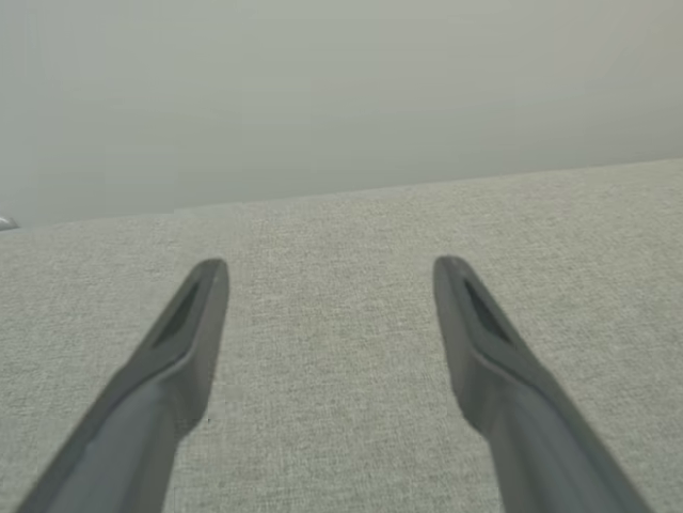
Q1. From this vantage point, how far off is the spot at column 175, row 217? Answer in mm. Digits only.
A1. 364

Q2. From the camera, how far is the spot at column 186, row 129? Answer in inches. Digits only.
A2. 22.2

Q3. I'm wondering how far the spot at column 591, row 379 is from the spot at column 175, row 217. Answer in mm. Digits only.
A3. 275

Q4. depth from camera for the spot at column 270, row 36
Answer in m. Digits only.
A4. 0.514

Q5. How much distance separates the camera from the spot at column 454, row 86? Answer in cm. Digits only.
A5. 56.0

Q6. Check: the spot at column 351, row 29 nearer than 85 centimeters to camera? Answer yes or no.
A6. yes

